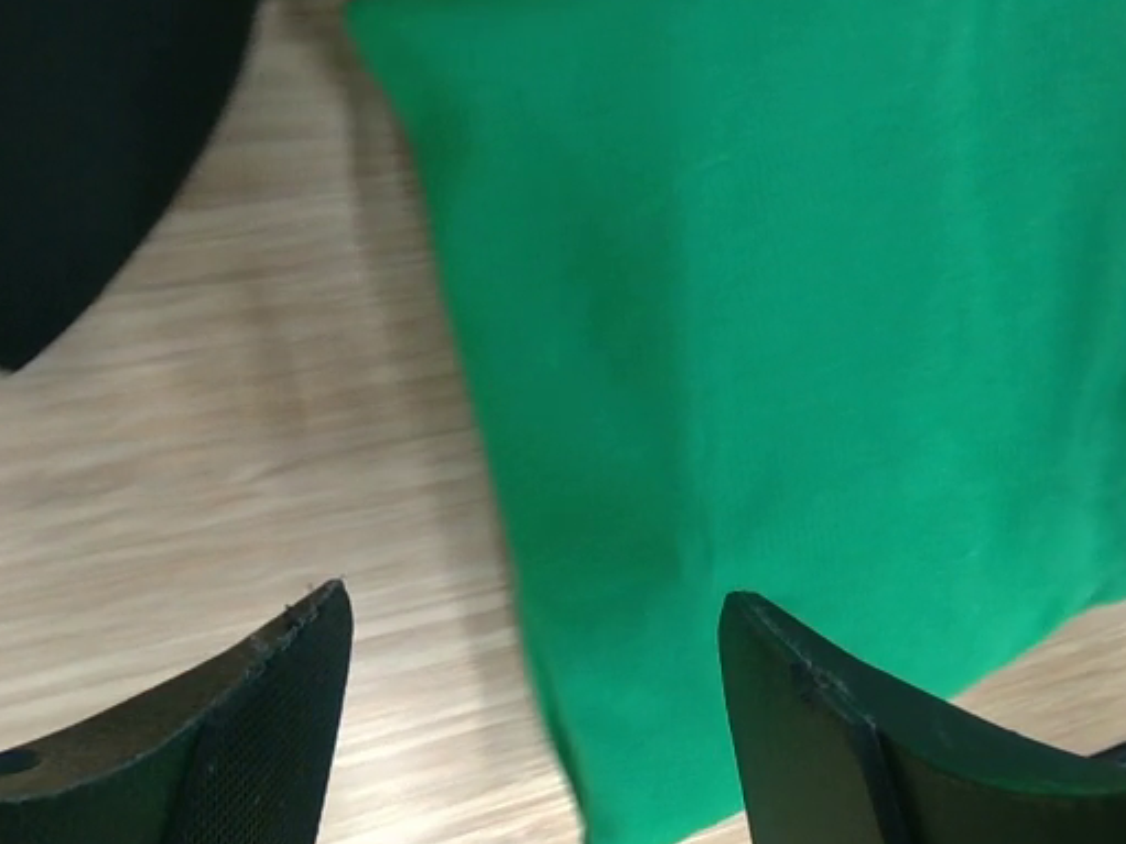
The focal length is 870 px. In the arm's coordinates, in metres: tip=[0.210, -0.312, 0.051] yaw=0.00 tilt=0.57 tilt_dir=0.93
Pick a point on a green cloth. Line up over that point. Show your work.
Green cloth: pixel (845, 273)
Going straight down, the gripper lands at: (475, 511)
Offset right in the image ≈ 0.078 m
Offset up in the image ≈ 0.047 m
Image right, in the arm's axes = (cos(yaw), sin(yaw)) = (cos(0.00), sin(0.00)) = (1.000, 0.000)
Image up, in the arm's axes = (-sin(yaw), cos(yaw)) = (0.000, 1.000)
Move = offset right × image right + offset up × image up = 0.078 × (1.000, 0.000) + 0.047 × (0.000, 1.000) = (0.078, 0.047) m
Goal = tip + move = (0.210, -0.312) + (0.078, 0.047) = (0.288, -0.265) m
Distance to move = √(0.078² + 0.047²) = 0.091 m
Lined up to begin with (within 0.02 m)? 0.091 ≥ 0.02, so no
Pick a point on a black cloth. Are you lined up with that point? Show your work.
Black cloth: pixel (38, 108)
Going straight down, the gripper lands at: (475, 511)
Offset right in the image ≈ -0.065 m
Offset up in the image ≈ 0.078 m
Image right, in the arm's axes = (cos(yaw), sin(yaw)) = (cos(0.00), sin(0.00)) = (1.000, 0.000)
Image up, in the arm's axes = (-sin(yaw), cos(yaw)) = (0.000, 1.000)
Move = offset right × image right + offset up × image up = -0.065 × (1.000, 0.000) + 0.078 × (0.000, 1.000) = (-0.065, 0.078) m
Goal = tip + move = (0.210, -0.312) + (-0.065, 0.078) = (0.145, -0.234) m
Distance to move = √((-0.065)² + 0.078²) = 0.102 m
Lined up (within 0.02 m)? 0.102 ≥ 0.02, so no
